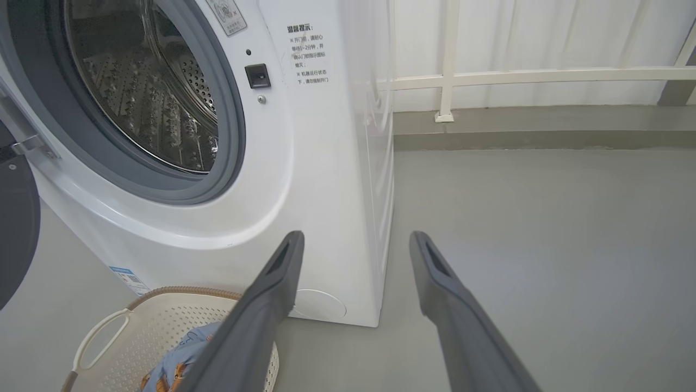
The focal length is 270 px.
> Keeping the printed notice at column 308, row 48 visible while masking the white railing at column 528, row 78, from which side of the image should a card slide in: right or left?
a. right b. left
a
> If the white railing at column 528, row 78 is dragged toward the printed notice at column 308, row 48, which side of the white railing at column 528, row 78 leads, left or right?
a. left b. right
a
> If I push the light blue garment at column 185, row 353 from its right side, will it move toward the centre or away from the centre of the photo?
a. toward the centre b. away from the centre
b
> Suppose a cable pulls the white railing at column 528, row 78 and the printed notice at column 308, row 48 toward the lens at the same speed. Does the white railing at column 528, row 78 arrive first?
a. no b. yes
a
